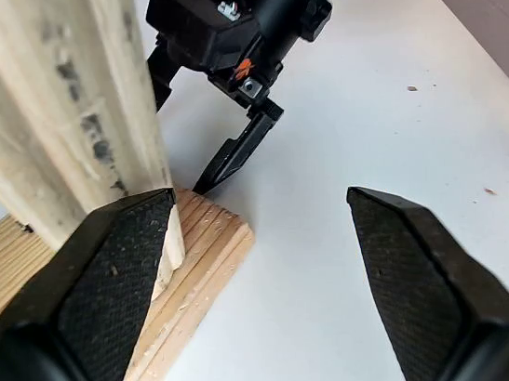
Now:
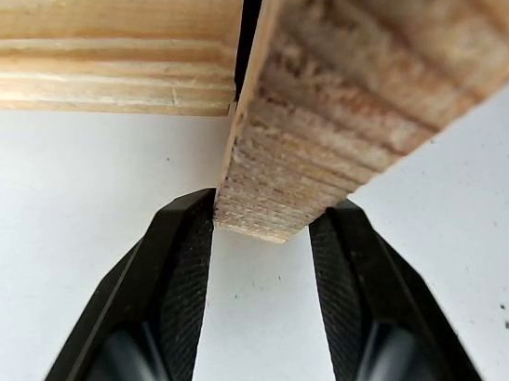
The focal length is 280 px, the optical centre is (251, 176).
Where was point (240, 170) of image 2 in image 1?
moved
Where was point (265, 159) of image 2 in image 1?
moved
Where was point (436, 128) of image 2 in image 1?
moved
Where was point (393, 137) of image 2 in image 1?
moved
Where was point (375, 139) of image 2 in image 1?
moved
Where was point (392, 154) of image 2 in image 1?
moved
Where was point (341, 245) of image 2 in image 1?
on the gripper
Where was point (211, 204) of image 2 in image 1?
on the gripper
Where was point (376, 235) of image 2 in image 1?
on the gripper
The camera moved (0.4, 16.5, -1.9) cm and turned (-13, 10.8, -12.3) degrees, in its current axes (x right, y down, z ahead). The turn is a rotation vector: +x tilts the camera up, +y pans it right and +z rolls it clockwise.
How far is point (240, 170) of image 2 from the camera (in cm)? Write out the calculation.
Match in image 1: it moved, so can't triangulate
Depth by eye ~ 6.5 cm
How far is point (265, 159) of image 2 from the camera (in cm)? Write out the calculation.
Match in image 1: it moved, so can't triangulate
Depth by eye ~ 6.0 cm
